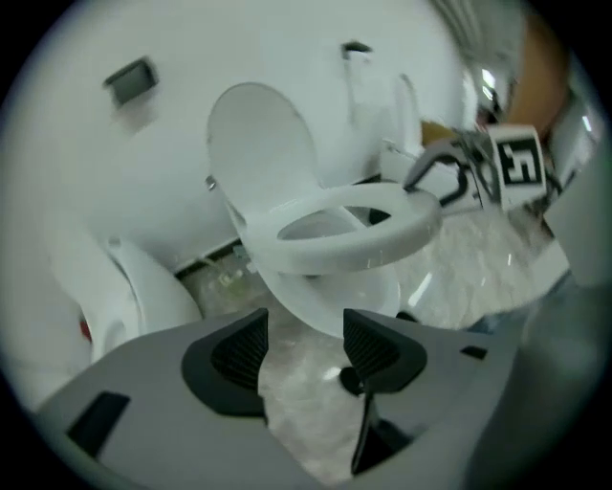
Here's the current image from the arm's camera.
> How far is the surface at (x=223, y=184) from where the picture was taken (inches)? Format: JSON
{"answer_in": 15.1}
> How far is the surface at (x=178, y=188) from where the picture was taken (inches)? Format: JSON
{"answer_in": 20.8}
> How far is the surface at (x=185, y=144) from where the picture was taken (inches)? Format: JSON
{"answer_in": 17.2}
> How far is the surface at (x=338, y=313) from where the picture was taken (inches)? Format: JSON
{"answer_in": 12.0}
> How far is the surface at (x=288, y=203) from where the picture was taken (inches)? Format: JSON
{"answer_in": 20.9}
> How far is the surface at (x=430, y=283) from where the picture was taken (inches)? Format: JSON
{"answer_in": 26.5}
